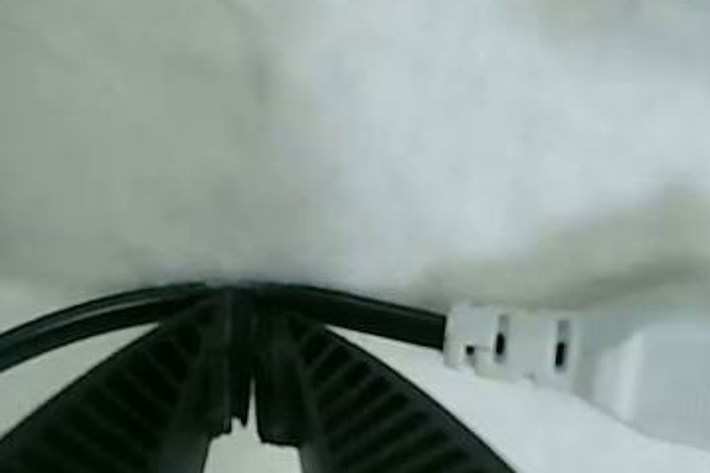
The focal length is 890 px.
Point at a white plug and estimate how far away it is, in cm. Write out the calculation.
Position in the image: (677, 359)
Endpoints: (651, 434), (706, 284)
Size in the image = √((706 - 651)² + (434 - 284)²) = 160 px
Real size ≈ 2.4 cm
Distance from the camera = focal length × real size / size in the image = 890 × 2.4 / 160 = 13.3 cm
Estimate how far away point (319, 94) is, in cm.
13.1
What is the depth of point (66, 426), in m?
0.102
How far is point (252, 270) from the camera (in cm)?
14.6
